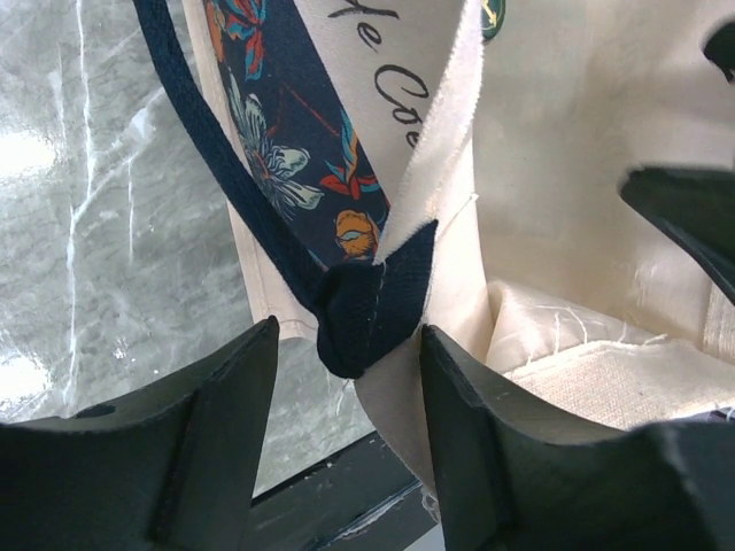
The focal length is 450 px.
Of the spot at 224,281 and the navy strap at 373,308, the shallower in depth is the navy strap at 373,308.
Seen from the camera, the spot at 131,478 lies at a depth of 2.3 inches.
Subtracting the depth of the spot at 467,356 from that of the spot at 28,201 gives 4.9 inches.
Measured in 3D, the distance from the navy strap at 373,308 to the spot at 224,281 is 7.9 inches.
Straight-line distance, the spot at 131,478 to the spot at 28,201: 9.5 inches.
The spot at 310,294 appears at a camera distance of 4.7 inches.
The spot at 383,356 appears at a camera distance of 5.2 inches.
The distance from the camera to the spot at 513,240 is 10.2 inches.
